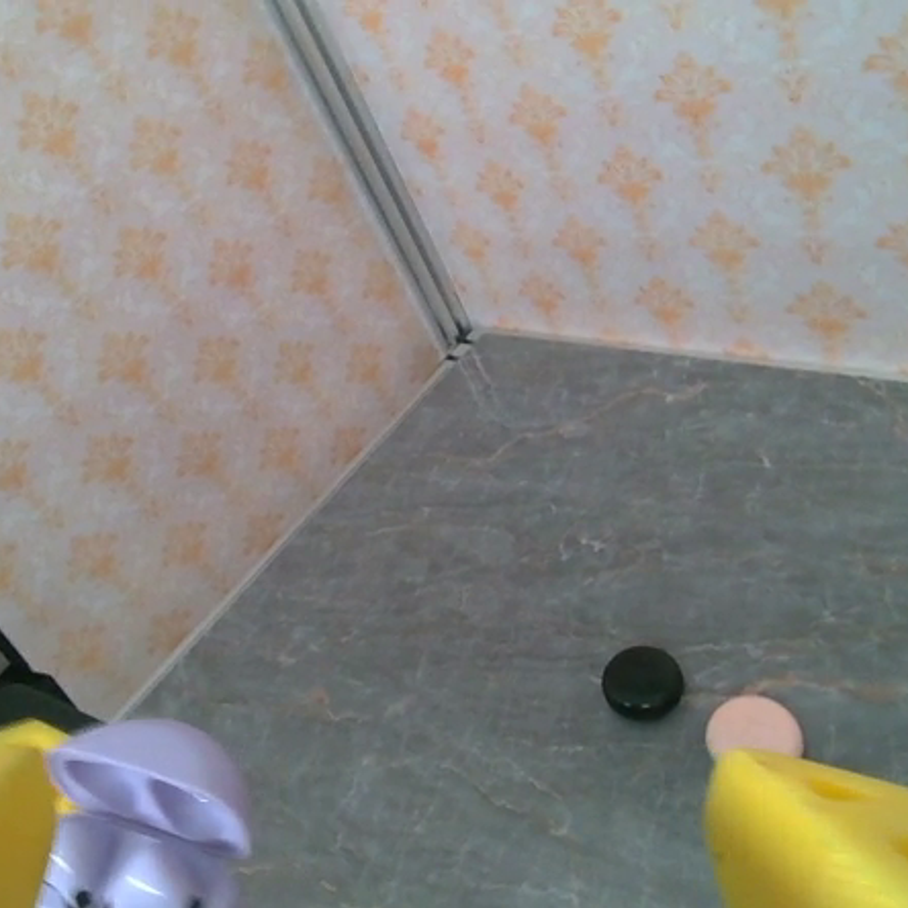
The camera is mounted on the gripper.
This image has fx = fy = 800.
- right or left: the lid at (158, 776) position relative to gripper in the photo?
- Left
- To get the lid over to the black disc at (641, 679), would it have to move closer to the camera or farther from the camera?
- Farther
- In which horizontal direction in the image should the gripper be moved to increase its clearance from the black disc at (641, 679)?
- Left
